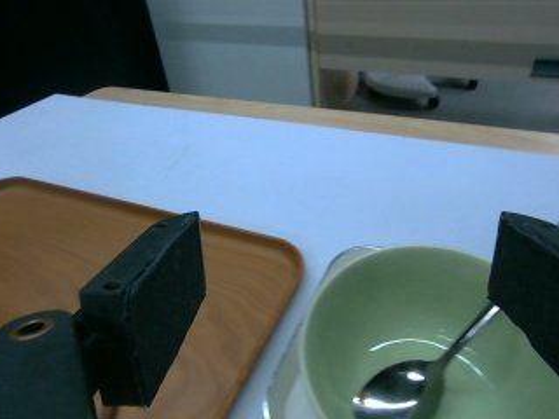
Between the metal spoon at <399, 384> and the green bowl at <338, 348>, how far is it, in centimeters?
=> 3.6 cm
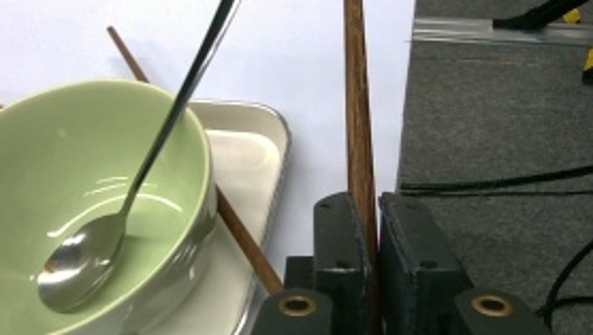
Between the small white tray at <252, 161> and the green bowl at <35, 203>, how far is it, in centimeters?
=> 10.8 cm
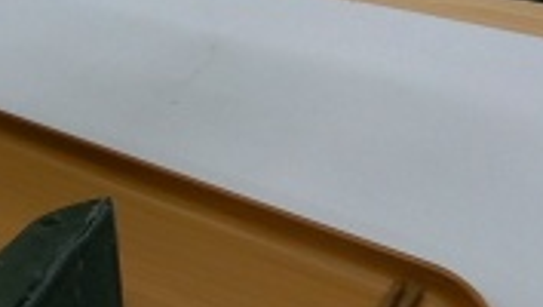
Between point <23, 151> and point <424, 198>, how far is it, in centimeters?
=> 19.5 cm
